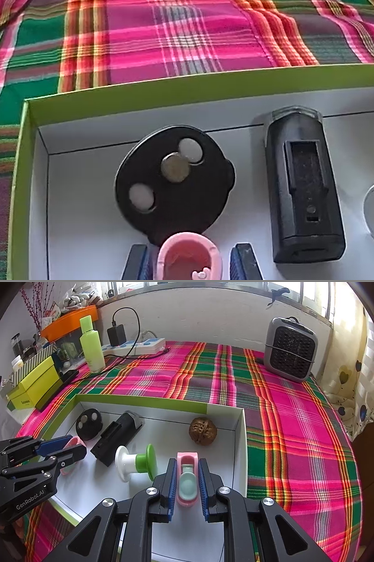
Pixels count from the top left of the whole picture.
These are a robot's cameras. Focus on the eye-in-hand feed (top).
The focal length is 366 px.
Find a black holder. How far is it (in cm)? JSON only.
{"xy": [301, 192], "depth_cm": 13.0}
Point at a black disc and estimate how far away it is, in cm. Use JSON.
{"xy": [173, 184], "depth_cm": 13.0}
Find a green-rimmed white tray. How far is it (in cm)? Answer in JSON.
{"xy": [22, 175], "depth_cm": 11.9}
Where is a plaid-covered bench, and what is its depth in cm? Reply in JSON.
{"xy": [190, 9], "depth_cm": 23.7}
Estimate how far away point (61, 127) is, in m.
0.150
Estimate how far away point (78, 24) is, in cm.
23.3
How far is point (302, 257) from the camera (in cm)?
12.8
